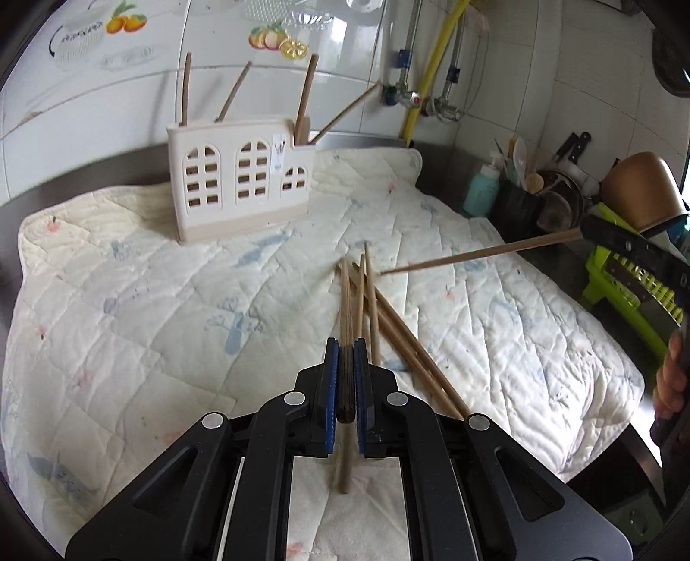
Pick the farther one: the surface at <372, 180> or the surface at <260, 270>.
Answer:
the surface at <372, 180>
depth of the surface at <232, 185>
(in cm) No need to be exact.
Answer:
27cm
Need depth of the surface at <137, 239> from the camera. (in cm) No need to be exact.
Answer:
27cm
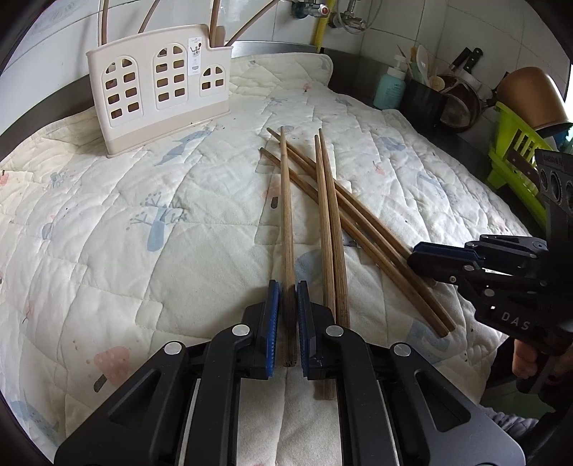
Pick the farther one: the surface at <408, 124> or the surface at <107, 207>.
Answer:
the surface at <408, 124>
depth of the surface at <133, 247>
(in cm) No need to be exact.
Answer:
13cm
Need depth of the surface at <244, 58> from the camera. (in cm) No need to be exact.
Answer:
30cm
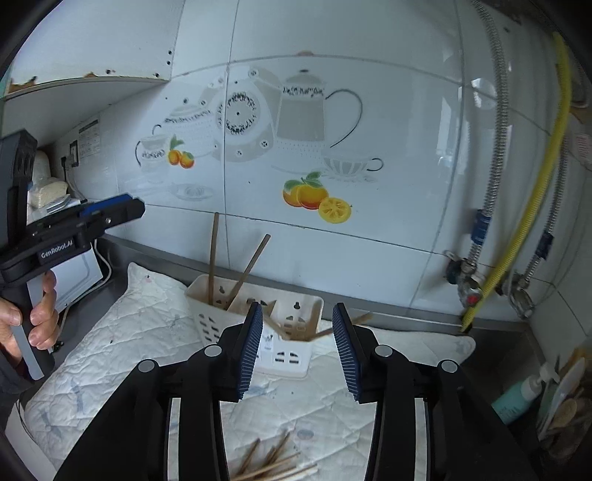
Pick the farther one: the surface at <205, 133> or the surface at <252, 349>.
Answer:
the surface at <205, 133>
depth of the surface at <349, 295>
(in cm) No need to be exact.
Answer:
37cm
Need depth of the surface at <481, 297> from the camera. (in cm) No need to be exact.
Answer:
23cm
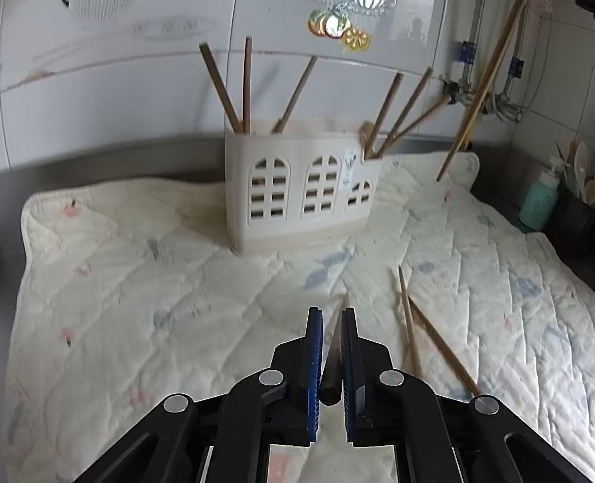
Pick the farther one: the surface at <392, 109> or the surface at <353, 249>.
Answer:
the surface at <392, 109>
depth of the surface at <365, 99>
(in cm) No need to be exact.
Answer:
43cm
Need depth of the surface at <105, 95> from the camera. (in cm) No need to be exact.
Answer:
30cm
